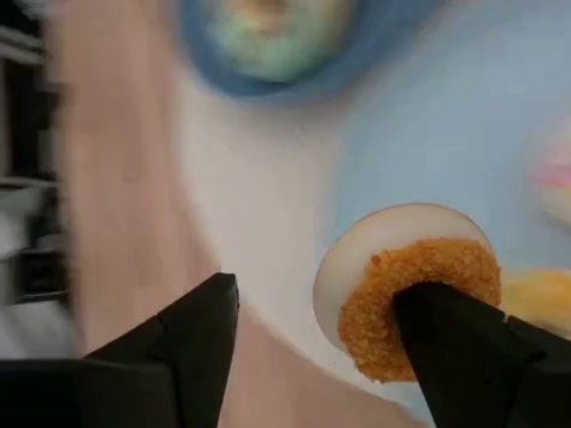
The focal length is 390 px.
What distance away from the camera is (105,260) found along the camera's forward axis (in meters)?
0.335

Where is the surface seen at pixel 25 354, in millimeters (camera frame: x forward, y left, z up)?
(394, 272, -148)

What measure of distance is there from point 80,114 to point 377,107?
31.5 cm

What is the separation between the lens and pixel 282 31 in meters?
0.187

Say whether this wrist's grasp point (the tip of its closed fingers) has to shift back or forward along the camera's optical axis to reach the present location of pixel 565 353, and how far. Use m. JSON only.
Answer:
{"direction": "back", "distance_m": 0.049}

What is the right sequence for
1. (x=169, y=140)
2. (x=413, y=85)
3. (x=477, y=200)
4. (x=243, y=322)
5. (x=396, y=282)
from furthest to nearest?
(x=169, y=140) → (x=243, y=322) → (x=413, y=85) → (x=477, y=200) → (x=396, y=282)

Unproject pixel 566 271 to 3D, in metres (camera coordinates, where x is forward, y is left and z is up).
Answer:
(0.142, -0.104, -0.021)

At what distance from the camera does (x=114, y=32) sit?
1.153ft

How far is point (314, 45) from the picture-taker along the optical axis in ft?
0.619

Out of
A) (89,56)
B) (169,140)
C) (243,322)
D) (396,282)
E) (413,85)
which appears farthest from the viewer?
(89,56)

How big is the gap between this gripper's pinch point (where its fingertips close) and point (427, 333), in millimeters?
33

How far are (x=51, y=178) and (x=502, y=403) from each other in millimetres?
452

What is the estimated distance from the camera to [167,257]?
28.7 cm

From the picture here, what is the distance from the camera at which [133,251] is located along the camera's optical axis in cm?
31.1

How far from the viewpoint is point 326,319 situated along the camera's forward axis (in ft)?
0.352

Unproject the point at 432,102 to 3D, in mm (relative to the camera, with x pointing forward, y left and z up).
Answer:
(178, -67, 51)

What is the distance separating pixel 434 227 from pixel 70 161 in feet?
1.270

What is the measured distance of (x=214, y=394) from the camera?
0.263 feet

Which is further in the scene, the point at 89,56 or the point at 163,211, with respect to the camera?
the point at 89,56

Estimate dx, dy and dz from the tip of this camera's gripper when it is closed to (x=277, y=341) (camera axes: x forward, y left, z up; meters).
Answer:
(0.113, 0.013, -0.055)

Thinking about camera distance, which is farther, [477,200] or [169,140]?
[169,140]

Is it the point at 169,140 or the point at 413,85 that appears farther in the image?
the point at 169,140

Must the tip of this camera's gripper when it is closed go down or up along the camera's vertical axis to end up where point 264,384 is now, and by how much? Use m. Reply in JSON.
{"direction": "down", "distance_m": 0.083}

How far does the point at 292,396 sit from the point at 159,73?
0.256 metres

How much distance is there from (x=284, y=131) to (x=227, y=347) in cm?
16.0

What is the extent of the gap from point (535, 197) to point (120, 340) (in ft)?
0.506

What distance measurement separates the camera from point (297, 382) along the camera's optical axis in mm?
216
